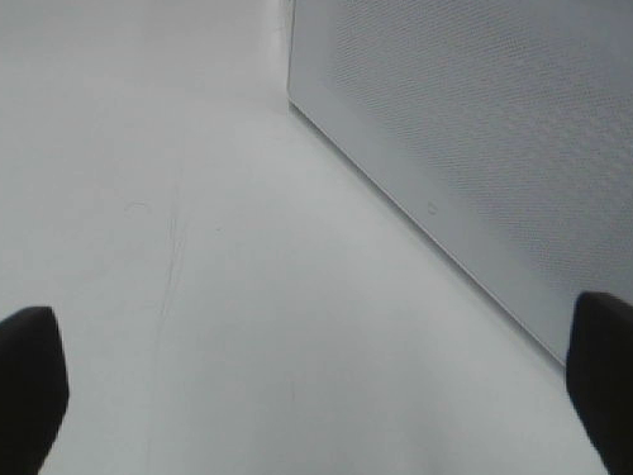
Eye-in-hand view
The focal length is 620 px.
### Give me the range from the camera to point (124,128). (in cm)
approximately 51.4 centimeters

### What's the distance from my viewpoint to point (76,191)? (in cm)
approximately 47.0 centimeters

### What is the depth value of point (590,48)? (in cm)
approximately 28.4 centimeters

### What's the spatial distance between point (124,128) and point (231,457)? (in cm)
approximately 28.4 centimeters

